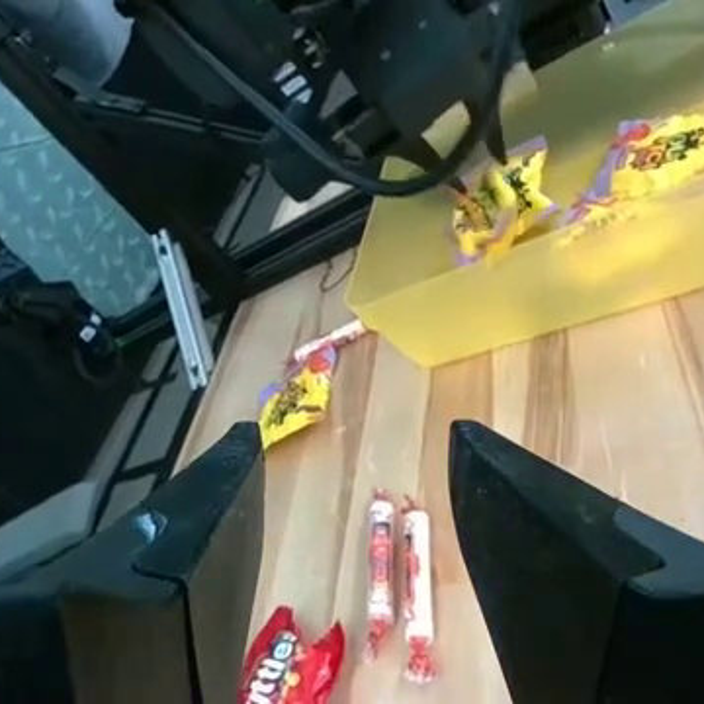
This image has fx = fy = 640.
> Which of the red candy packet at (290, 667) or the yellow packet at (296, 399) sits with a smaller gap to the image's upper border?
the yellow packet
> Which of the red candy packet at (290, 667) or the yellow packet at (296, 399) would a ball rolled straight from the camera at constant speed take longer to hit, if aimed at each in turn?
the yellow packet
